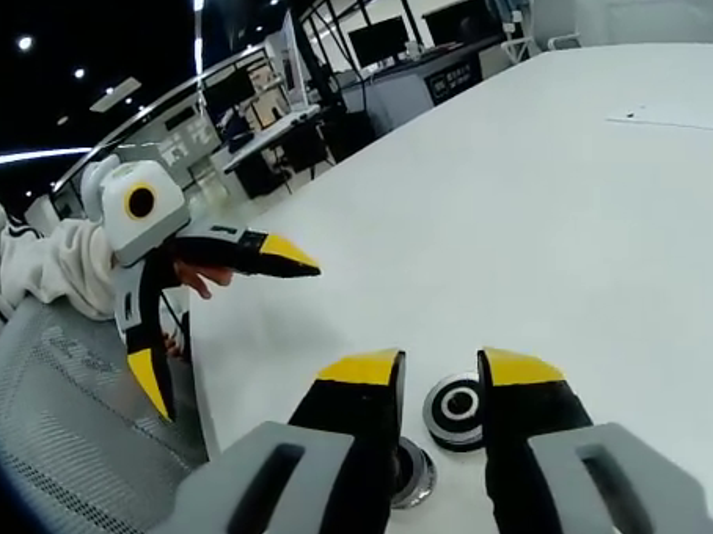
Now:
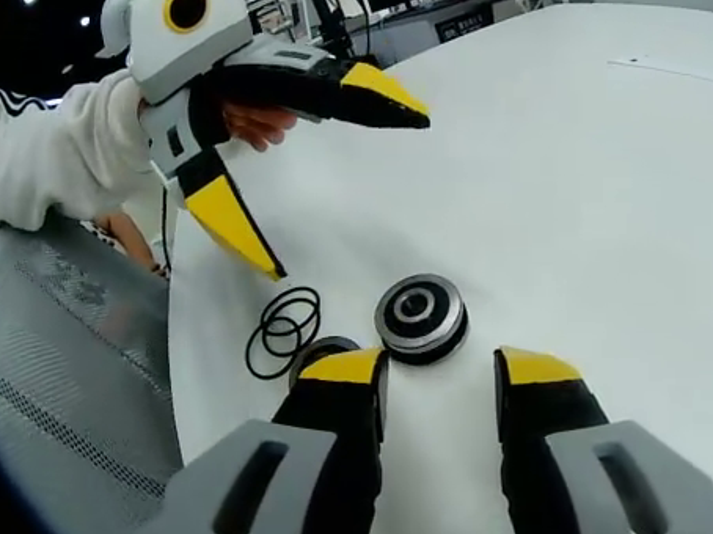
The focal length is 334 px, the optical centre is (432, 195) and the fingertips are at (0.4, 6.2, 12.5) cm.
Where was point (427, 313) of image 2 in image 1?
[472, 412]
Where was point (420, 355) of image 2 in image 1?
[466, 444]
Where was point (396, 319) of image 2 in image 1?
[443, 415]
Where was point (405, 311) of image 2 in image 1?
[451, 409]
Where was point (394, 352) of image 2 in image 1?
[441, 441]
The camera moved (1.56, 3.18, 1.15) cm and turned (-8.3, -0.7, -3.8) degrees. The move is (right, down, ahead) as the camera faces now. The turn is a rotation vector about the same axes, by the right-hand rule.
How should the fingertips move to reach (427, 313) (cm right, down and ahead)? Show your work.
In image 1: (472, 412)
Lens distortion: too large to triangulate
Depth by eye ≈ 13.5 cm
Right of the camera ≈ -0.2 cm
Down from the camera ≈ 5.0 cm
From the fingertips = (right, down, depth) - fingertips = (-0.2, 5.0, 13.5) - (0.4, 6.2, 12.5) = (-0.6, -1.2, 1.0) cm
Between the fingers? maybe
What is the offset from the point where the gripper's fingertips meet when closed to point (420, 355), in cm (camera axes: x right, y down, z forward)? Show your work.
In image 1: (466, 444)
Lens distortion: too large to triangulate
Depth by eye ≈ 13.1 cm
Right of the camera ≈ -0.5 cm
Down from the camera ≈ 6.9 cm
From the fingertips = (right, down, depth) - fingertips = (-0.5, 6.9, 13.1) - (0.4, 6.2, 12.5) = (-0.9, 0.7, 0.6) cm
Between the fingers? maybe
